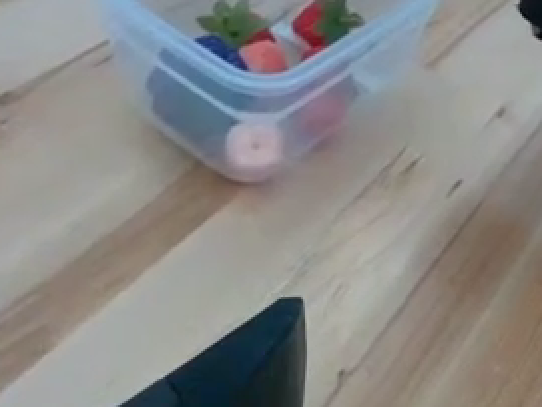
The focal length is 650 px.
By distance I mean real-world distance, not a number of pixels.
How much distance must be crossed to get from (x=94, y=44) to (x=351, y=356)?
23.2 centimetres

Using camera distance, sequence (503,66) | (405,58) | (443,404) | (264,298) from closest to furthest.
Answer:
(443,404), (264,298), (405,58), (503,66)

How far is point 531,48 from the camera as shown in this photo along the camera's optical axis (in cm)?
43.7

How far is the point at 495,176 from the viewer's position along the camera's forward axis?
35.3cm

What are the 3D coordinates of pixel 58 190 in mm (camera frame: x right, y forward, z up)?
(-97, 316, 6)

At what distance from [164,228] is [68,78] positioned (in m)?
0.113

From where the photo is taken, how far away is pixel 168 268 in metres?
0.295

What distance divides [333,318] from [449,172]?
11.9 centimetres

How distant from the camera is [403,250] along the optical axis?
314mm

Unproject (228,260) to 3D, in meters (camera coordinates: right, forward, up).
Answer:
(-0.018, 0.301, -0.026)

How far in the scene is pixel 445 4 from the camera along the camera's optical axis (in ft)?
1.503

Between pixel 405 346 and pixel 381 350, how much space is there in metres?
0.011

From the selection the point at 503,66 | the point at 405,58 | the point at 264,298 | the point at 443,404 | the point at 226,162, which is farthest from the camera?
the point at 503,66

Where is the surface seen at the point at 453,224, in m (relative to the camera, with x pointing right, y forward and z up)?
(0.095, 0.328, -0.011)

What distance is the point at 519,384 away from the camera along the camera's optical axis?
0.273 metres

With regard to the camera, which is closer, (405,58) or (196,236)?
(196,236)

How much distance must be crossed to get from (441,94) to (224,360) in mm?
343

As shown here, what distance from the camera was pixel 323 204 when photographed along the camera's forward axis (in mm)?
327

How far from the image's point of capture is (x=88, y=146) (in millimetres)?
335

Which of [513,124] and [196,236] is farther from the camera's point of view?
[513,124]

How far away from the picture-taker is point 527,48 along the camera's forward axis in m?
0.437

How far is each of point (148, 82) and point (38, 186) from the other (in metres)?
0.070
